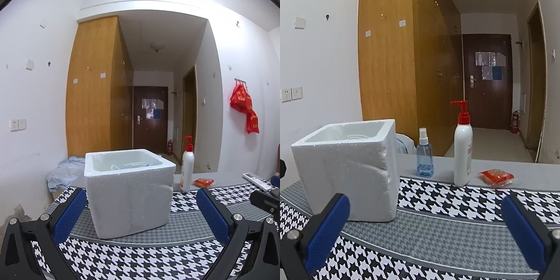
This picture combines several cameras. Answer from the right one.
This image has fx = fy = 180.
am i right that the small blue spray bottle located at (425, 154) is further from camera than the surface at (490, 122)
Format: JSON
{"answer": false}
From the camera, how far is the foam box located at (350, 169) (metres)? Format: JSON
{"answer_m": 0.282}
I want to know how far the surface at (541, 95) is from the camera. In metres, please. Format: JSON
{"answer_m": 2.202}
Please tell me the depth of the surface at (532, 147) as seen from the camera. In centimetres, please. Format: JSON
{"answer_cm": 249.6}
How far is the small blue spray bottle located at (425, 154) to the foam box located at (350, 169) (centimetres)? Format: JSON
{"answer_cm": 23.0}
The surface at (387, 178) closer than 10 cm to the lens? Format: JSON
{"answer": false}
